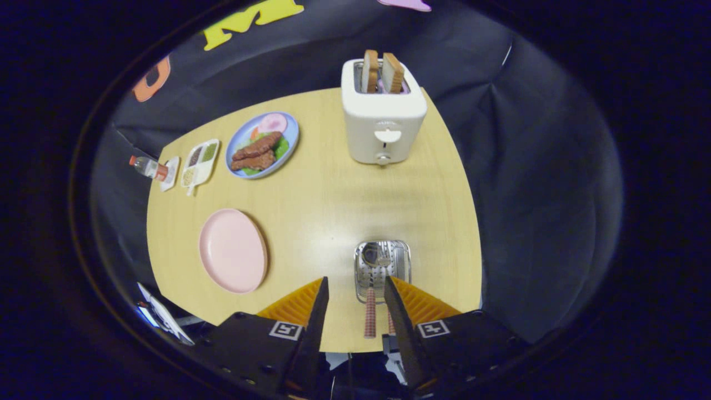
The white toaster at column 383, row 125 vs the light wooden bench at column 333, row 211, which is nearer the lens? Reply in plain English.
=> Pretty sure it's the white toaster.
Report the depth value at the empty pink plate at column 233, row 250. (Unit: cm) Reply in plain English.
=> I'd estimate 32.2 centimetres.
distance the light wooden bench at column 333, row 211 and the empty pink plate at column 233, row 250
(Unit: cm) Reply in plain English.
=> About 26.4 centimetres.
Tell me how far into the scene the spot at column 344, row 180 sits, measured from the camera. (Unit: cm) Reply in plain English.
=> Estimated at 37.1 centimetres.
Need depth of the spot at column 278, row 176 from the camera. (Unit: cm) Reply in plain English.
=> It's about 37.6 centimetres away.
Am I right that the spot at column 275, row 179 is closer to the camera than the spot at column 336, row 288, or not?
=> no
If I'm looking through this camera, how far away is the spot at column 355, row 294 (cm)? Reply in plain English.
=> Maybe 30.4 centimetres.
